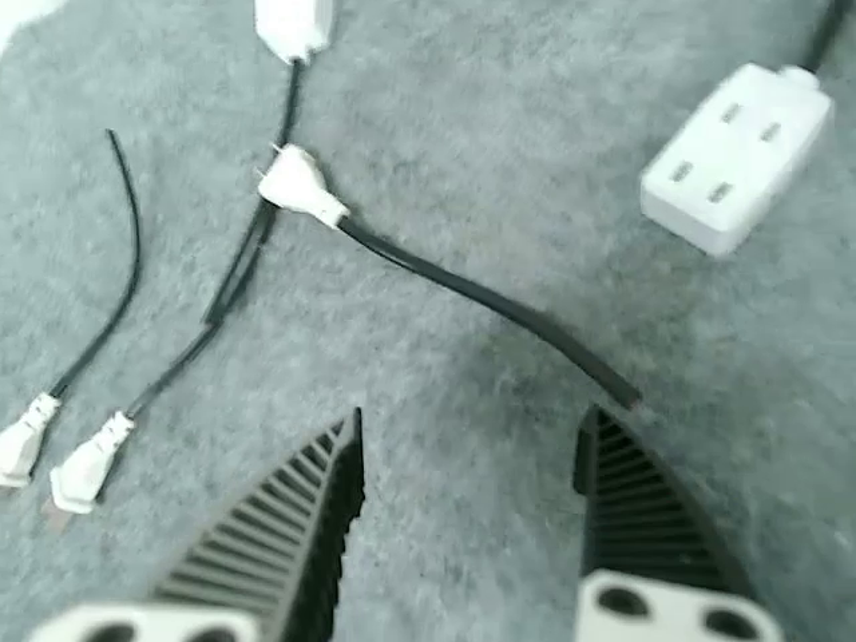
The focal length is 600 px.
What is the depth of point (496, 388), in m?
0.173
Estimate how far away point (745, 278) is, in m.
0.159
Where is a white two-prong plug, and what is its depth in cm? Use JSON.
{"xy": [78, 478], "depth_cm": 20.1}
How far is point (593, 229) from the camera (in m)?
0.176
